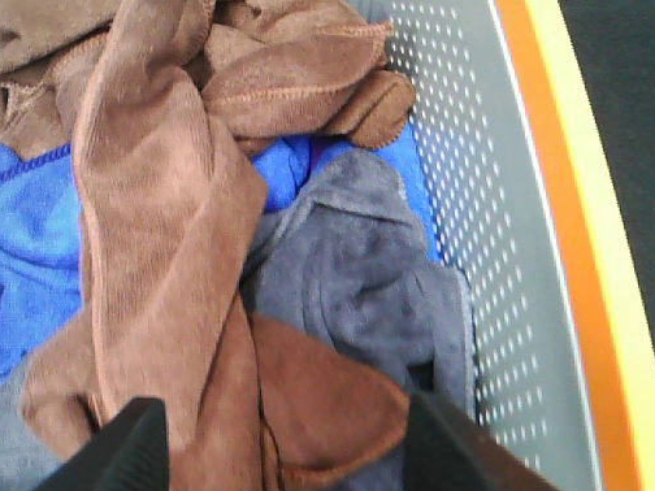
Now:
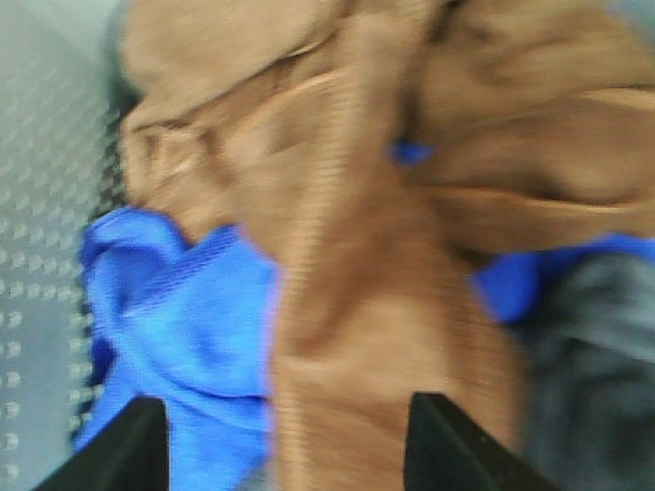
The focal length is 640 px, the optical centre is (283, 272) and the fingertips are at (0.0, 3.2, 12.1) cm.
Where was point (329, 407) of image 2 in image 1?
[118, 210]
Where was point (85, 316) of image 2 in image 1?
out of view
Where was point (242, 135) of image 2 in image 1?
[70, 63]
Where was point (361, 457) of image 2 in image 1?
[142, 248]
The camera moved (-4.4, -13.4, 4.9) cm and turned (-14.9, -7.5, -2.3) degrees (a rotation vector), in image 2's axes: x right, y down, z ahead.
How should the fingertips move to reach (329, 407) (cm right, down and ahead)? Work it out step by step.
Same point in image 1: (118, 210)
Lens distortion: small
Corrected for the turn = (118, 210) rotated by (14.9, 7.5, 2.3) degrees = (204, 32)
Parallax in y = 32 − 407 = -375 px
Pixels from centre = 32 − 272 = -240 px
Depth = (focal length × move down − pixels from centre × move ahead) / parallax = (640 × (-13.4) − (-240) × 4.9) / (-375) = (-8576 − (-1176)) / (-375) = -7400 / (-375) = 19.7 cm
Right of the camera = (x − centre x) × depth / focal length = (329 − 283) × 19.7 / 640 = 1.4 cm
Down from the camera = (y − centre y) × depth / focal length = (407 − 272) × 19.7 / 640 = 4.2 cm
Offset = (right, down, depth) − fingertips = (1.4, 4.2, 19.7) − (0.0, 3.2, 12.1) = (1.4, 1.0, 7.6) cm
Between the fingers? no
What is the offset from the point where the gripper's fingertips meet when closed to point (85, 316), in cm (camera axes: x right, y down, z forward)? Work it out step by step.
Same point in image 1: out of view, so can't triangulate
Depth ≈ 26.0 cm
Right of the camera = (x − centre x) × depth / focal length = (85 − 283) × 26.0 / 640 = -8.0 cm
Down from the camera = (y − centre y) × depth / focal length = (316 − 272) × 26.0 / 640 = 1.8 cm
Offset = (right, down, depth) − fingertips = (-8.0, 1.8, 26.0) − (0.0, 3.2, 12.1) = (-8.0, -1.4, 13.9) cm
Between the fingers? no
